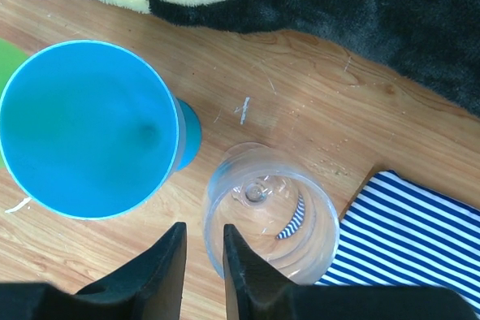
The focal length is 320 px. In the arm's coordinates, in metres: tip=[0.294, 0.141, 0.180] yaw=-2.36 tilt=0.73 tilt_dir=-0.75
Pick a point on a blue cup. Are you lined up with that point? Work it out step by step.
Blue cup: pixel (94, 131)
Where the gripper would land if lowered straight down: (217, 186)
Gap right in the image ≈ -0.077 m
Gap up in the image ≈ 0.049 m
Image right, in the arm's axes = (cos(yaw), sin(yaw)) = (cos(-2.36), sin(-2.36)) = (-0.710, -0.704)
Image up, in the arm's axes = (-sin(yaw), cos(yaw)) = (0.704, -0.710)
Move = gap right × image right + gap up × image up = -0.077 × (-0.710, -0.704) + 0.049 × (0.704, -0.710) = (0.089, 0.019) m
Goal = tip + move = (0.294, 0.141) + (0.089, 0.019) = (0.383, 0.160) m
Distance to move = √(0.089² + 0.019²) = 0.091 m
Lined up (within 0.02 m)? 0.091 ≥ 0.02, so no
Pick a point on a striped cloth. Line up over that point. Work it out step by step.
Striped cloth: pixel (408, 235)
Where the gripper would land if lowered straight down: (217, 186)
Gap right in the image ≈ 0.185 m
Gap up in the image ≈ -0.045 m
Image right, in the arm's axes = (cos(yaw), sin(yaw)) = (cos(-2.36), sin(-2.36)) = (-0.710, -0.704)
Image up, in the arm's axes = (-sin(yaw), cos(yaw)) = (0.704, -0.710)
Move = gap right × image right + gap up × image up = 0.185 × (-0.710, -0.704) + (-0.045) × (0.704, -0.710) = (-0.163, -0.098) m
Goal = tip + move = (0.294, 0.141) + (-0.163, -0.098) = (0.131, 0.043) m
Distance to move = √((-0.163)² + (-0.098)²) = 0.190 m
Lined up already (within 0.02 m)? 0.190 ≥ 0.02, so no
